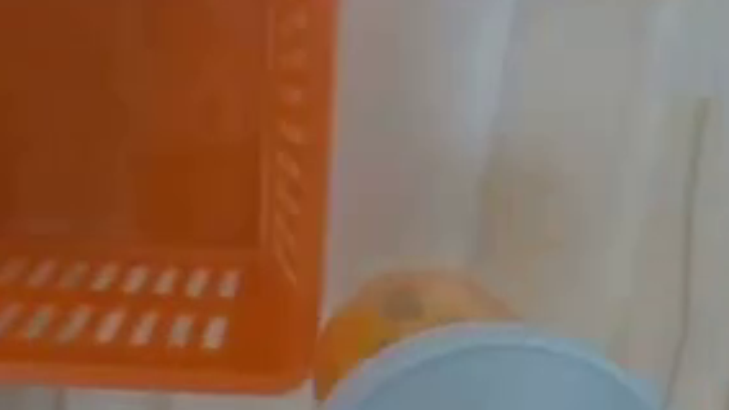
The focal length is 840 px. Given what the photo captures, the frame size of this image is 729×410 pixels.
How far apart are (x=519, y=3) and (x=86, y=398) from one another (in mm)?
145

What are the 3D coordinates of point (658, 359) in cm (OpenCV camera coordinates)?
(7.9, 4.2, 21.9)

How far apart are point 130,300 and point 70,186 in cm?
3.8

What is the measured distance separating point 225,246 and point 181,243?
11mm

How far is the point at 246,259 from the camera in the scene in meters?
0.205

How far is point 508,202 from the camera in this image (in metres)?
0.212

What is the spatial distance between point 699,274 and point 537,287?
0.044 m

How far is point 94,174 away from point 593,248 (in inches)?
4.92

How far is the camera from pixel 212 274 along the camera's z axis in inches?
7.81

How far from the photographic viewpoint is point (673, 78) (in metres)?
0.210

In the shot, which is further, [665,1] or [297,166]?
[665,1]

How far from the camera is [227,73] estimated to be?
0.203m

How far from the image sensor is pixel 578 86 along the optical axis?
209 mm

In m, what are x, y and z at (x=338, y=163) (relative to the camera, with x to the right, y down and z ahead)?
(-0.006, -0.009, 0.209)

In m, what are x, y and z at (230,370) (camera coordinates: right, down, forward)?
(-0.025, 0.031, 0.155)

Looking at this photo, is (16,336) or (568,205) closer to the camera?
(16,336)

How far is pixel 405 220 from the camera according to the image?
211mm

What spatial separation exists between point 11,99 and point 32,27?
17 millimetres

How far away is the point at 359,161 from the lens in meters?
0.209

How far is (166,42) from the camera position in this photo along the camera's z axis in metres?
0.202

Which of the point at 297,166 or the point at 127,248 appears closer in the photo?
the point at 297,166
